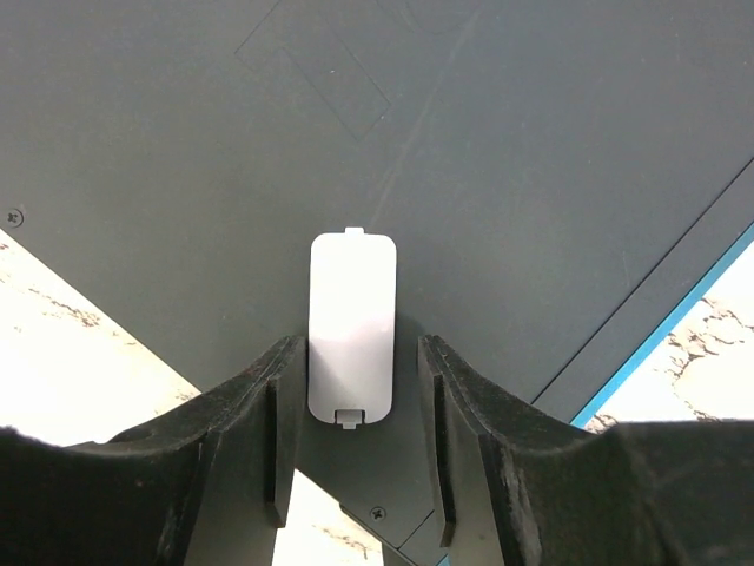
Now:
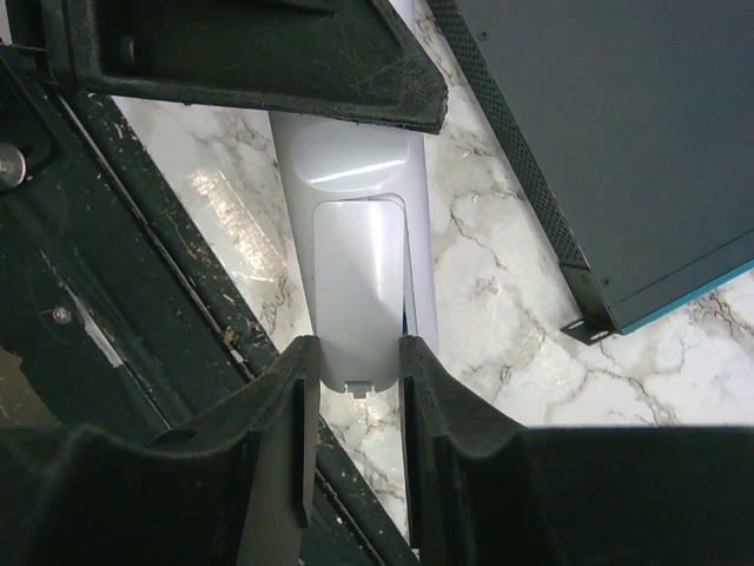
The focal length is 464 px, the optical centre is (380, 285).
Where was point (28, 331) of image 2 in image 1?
out of view
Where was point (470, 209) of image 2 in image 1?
hidden
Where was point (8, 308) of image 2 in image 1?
out of view
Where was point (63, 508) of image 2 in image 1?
on the gripper
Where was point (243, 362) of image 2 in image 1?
out of view
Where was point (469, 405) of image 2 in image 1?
on the gripper
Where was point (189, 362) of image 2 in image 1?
out of view
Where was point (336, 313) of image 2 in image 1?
moved
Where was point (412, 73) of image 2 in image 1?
moved
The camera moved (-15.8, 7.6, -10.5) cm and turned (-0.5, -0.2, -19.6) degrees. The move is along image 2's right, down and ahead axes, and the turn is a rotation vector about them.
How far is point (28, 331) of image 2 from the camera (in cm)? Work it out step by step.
In image 1: out of view, so can't triangulate
Depth ≈ 30.8 cm
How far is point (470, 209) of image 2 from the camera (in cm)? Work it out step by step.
In image 1: hidden, so can't triangulate
Depth ≈ 30.5 cm
